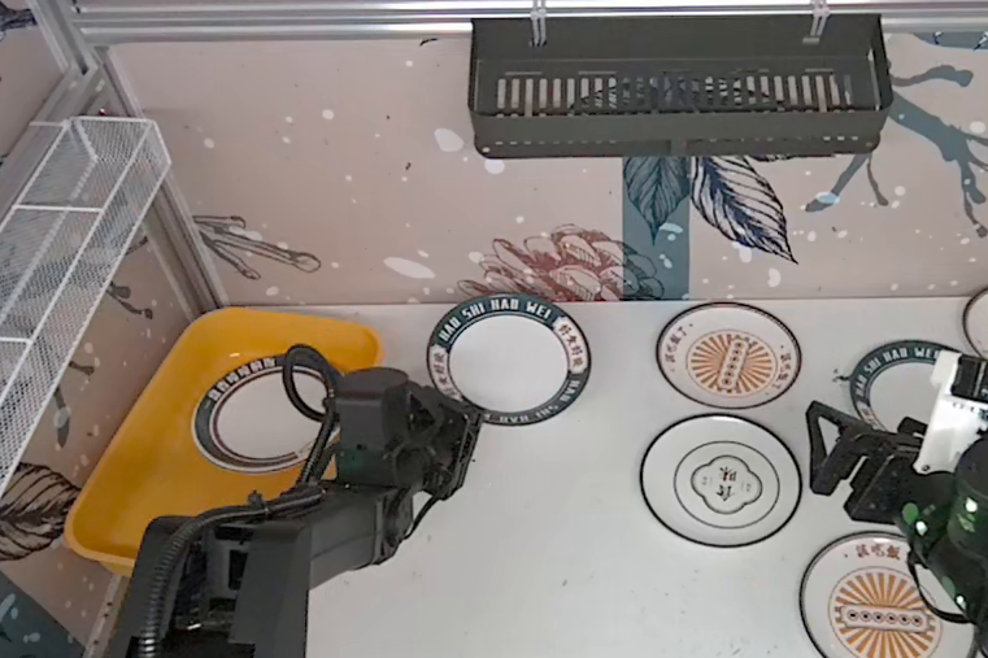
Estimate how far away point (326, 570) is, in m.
0.649
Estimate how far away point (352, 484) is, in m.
0.781
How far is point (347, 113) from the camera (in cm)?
105.5
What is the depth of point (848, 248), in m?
1.209
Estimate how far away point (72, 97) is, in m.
0.936
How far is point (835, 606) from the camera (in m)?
0.958
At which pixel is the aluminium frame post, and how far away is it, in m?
(126, 97), 1.012 m
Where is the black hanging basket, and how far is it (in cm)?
(603, 95), 107.2 cm
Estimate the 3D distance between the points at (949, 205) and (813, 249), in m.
0.172
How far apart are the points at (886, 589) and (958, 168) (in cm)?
51.0
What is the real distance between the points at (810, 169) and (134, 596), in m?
0.867
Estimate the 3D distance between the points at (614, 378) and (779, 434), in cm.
21.3
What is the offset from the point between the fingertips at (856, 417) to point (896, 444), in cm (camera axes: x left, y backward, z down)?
-0.3, 10.4, 1.7
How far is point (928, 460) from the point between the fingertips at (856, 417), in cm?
10.7
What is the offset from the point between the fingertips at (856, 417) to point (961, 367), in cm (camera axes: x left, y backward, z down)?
-4.7, 10.9, -3.8
